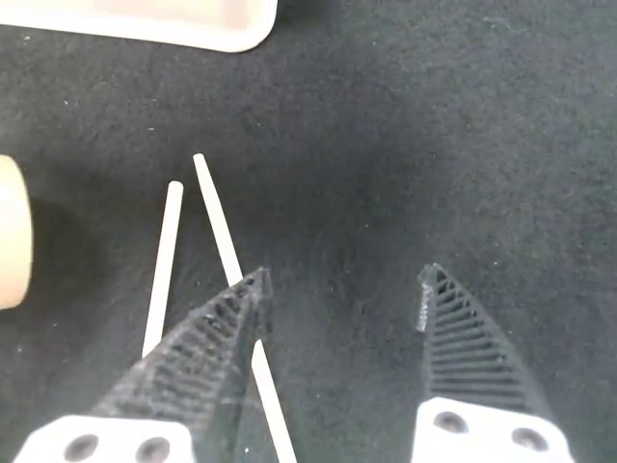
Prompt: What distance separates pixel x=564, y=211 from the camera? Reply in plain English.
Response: The camera's distance to pixel x=564, y=211 comes out to 177 mm.

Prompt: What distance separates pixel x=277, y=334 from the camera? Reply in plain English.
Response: The camera's distance to pixel x=277, y=334 comes out to 166 mm.

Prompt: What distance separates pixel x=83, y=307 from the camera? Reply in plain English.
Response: The camera's distance to pixel x=83, y=307 comes out to 167 mm.

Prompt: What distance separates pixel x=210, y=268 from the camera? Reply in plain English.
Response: The camera's distance to pixel x=210, y=268 comes out to 170 mm.

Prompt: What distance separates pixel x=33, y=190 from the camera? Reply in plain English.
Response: The camera's distance to pixel x=33, y=190 comes out to 173 mm.

